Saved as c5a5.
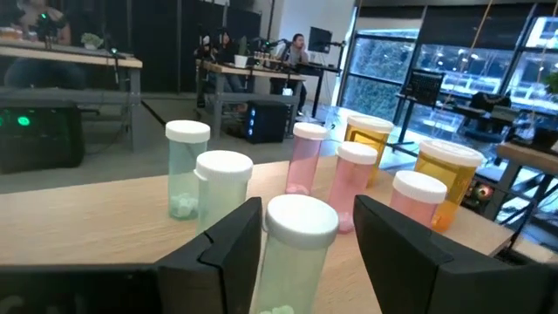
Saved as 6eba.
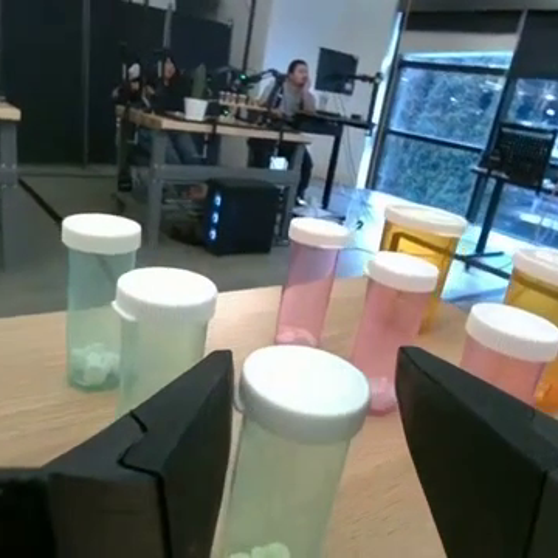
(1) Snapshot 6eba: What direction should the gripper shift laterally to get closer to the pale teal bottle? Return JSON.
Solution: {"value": "left"}
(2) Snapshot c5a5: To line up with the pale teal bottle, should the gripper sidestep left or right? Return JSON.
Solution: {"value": "left"}
